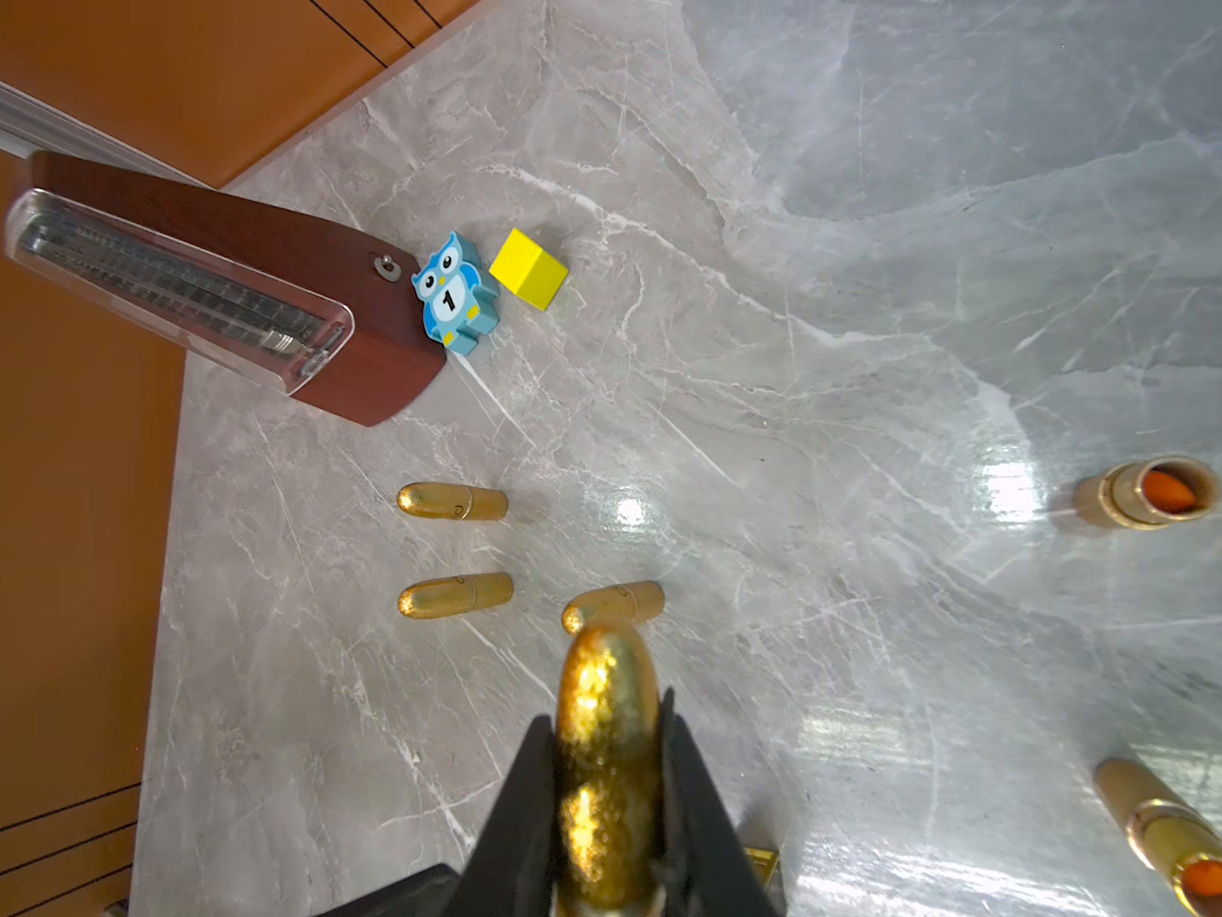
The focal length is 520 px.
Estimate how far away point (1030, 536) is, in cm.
19.6
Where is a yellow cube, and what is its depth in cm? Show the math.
Location: (525, 270)
Opposite edges: (500, 250), (556, 291)
Span in pixels = √((556 - 500)² + (291 - 250)²) = 69 px
Actual span ≈ 4.0 cm
Depth = focal length × actual span / span in pixels = 520 × 4.0 / 69 = 30.1 cm
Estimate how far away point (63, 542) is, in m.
0.509
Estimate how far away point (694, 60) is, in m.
0.298
